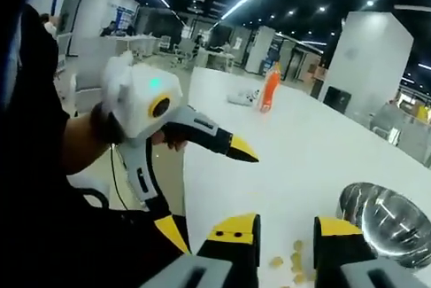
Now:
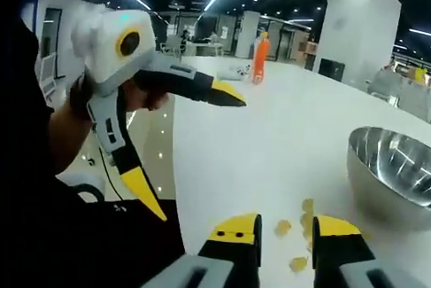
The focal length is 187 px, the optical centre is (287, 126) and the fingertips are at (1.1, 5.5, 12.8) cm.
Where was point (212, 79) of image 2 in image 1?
[229, 136]
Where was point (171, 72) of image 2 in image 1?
[194, 125]
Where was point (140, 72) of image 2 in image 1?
[166, 123]
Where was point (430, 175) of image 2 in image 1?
[406, 231]
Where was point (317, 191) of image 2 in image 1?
[307, 233]
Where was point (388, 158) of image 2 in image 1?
[372, 211]
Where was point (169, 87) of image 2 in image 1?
[189, 137]
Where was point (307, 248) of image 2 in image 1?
[293, 280]
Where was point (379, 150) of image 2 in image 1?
[365, 204]
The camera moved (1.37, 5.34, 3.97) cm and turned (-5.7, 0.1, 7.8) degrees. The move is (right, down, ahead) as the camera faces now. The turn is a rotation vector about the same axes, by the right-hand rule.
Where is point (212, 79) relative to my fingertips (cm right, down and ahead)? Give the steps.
Match in image 1: (229, 136)
Lens distortion: too large to triangulate
Depth ≈ 19.6 cm
Right of the camera ≈ -8.6 cm
Down from the camera ≈ -5.4 cm
From the fingertips = (right, down, depth) − fingertips = (-8.6, -5.4, 19.6) − (1.1, 5.5, 12.8) = (-9.7, -10.9, 6.8) cm
If I closed now, would that point be between the fingertips? no
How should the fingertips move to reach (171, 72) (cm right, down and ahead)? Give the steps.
Match in image 1: (194, 125)
Lens distortion: too large to triangulate
Depth ≈ 16.7 cm
Right of the camera ≈ -12.6 cm
Down from the camera ≈ -5.9 cm
From the fingertips = (right, down, depth) − fingertips = (-12.6, -5.9, 16.7) − (1.1, 5.5, 12.8) = (-13.7, -11.4, 3.9) cm
If I closed now, would that point be between the fingertips? no
